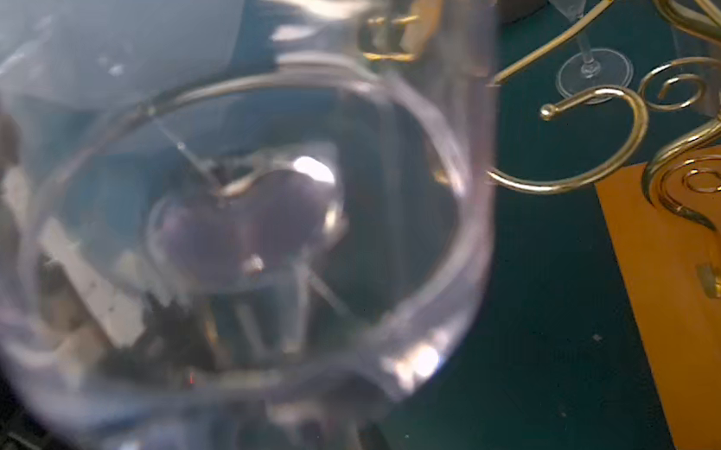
Which is more close to camera, the spot at pixel (164,415) or the spot at pixel (552,339)? Format: JSON
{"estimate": "spot at pixel (164,415)"}
Which is more close to camera, the spot at pixel (152,446) or the spot at pixel (553,402)? Format: JSON
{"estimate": "spot at pixel (152,446)"}
Along the viewing direction, how far away is the spot at pixel (411,427)? Answer in cm. Format: JSON
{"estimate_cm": 55.2}
Any idea how far the spot at pixel (152,446) is from the spot at pixel (552,339)? Answer in cm. Format: JSON
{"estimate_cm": 48.5}
